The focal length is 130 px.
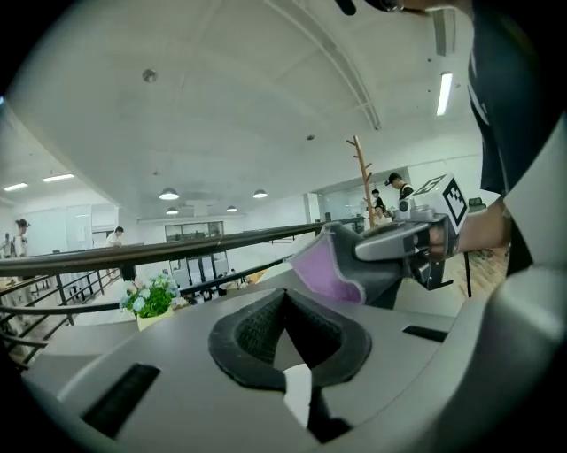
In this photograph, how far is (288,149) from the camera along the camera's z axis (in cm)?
411.6

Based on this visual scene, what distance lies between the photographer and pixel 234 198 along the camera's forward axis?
20.041 feet

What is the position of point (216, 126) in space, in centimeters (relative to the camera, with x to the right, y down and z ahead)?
(-159.5, -230.9, 258.8)

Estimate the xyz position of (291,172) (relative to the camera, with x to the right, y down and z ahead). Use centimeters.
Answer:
(29.3, -202.8, 506.1)

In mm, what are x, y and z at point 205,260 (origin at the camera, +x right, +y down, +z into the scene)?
(-4449, 2112, 6826)

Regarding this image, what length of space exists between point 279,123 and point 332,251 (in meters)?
3.71

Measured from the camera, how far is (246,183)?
5697 mm

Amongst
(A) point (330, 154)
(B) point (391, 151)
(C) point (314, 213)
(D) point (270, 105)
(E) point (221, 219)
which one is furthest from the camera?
(E) point (221, 219)

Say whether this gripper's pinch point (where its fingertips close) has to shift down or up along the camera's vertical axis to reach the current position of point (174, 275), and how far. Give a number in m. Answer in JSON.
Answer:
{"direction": "down", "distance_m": 2.780}

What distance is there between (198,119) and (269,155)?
247.5cm

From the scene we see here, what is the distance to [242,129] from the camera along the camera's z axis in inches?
113.62

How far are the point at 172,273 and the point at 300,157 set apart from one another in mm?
8412

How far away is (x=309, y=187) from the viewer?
4.56 meters

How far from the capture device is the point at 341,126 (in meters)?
3.02

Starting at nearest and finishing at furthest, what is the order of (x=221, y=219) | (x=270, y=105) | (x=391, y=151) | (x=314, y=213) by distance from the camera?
(x=270, y=105)
(x=391, y=151)
(x=314, y=213)
(x=221, y=219)

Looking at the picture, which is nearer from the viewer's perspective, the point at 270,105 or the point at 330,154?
the point at 270,105

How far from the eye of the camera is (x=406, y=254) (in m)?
0.13

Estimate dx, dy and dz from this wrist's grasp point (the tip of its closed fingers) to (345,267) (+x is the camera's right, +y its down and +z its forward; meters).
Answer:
(0.067, 0.000, 0.039)

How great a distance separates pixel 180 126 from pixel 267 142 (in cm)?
233.2

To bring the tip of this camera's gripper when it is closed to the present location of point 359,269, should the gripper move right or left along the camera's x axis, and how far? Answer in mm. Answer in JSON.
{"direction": "right", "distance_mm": 84}

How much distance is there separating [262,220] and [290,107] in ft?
15.11

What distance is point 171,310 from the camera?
0.29 metres

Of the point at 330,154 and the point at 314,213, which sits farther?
the point at 314,213

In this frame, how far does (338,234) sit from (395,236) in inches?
2.79

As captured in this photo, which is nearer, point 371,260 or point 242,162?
point 371,260

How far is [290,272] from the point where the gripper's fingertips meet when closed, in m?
0.73

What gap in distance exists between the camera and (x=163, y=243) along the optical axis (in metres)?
0.47
